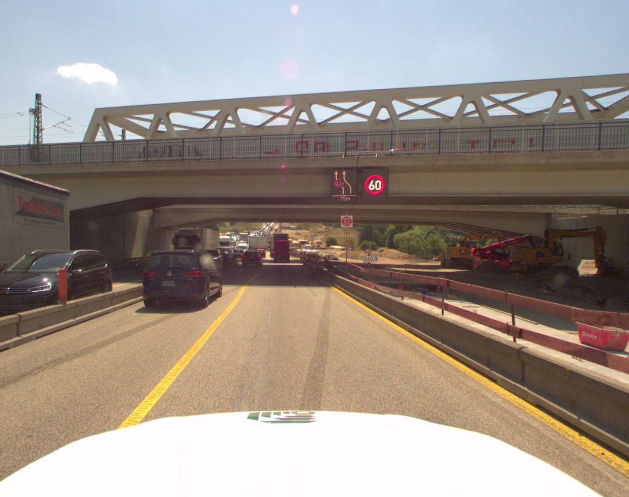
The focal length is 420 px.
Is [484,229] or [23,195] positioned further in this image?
[484,229]

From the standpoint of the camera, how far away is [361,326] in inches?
343

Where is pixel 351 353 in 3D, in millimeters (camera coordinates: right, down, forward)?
(525, 1595, 6494)

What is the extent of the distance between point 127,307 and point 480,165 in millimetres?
17613

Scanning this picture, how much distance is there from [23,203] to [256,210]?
42.8 m

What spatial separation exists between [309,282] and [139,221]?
119ft

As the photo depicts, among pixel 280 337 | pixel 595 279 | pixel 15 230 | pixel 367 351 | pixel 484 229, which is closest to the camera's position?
pixel 367 351

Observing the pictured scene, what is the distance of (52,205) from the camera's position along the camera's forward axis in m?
14.3

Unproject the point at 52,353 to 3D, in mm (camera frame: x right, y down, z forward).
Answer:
(-4032, 1592, 6030)

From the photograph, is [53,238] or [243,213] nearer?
[53,238]

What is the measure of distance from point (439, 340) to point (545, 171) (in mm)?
18477

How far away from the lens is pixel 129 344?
6.85m

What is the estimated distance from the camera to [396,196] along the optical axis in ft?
75.2

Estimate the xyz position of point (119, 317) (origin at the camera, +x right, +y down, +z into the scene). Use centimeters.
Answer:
(-472, 165, 963)

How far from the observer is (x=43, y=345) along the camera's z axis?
6597 millimetres

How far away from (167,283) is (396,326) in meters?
5.63

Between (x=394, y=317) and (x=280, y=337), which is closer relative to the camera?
(x=280, y=337)

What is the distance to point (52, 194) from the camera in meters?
14.2

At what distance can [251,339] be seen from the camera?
7.46 meters

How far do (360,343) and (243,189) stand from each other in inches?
737

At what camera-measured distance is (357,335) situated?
26.1ft

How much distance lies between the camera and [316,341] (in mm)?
7310

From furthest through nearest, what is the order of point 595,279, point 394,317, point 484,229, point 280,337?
1. point 484,229
2. point 595,279
3. point 394,317
4. point 280,337
